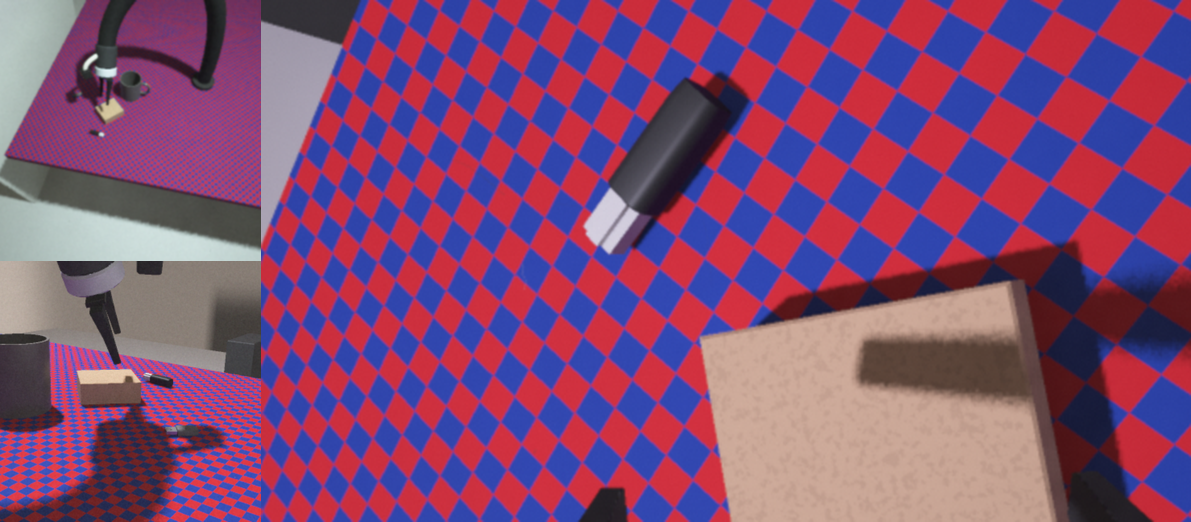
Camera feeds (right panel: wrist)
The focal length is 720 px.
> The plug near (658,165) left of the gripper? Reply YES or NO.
YES
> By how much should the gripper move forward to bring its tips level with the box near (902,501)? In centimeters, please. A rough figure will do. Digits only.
3
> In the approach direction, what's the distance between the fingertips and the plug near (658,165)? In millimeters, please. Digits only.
94
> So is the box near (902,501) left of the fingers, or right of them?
right
